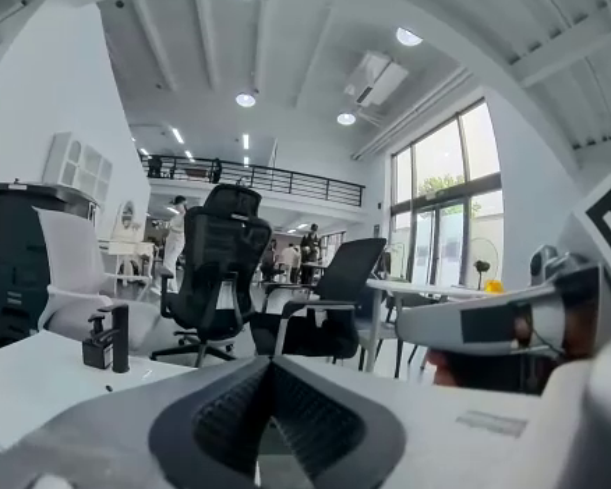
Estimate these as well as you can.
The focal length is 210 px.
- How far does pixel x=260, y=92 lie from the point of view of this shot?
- 529.5 centimetres.
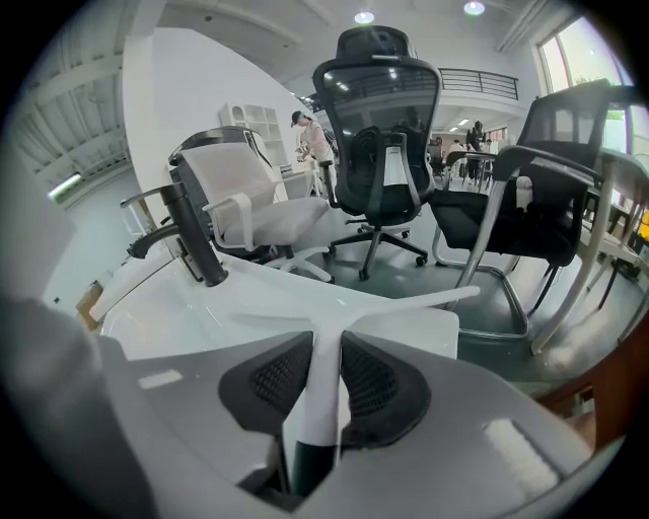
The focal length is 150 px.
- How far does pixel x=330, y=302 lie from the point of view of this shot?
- 15.4 centimetres.
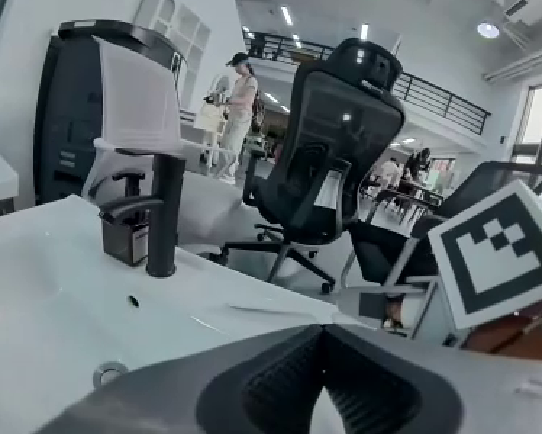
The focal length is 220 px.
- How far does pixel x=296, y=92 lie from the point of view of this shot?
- 71.6 centimetres.
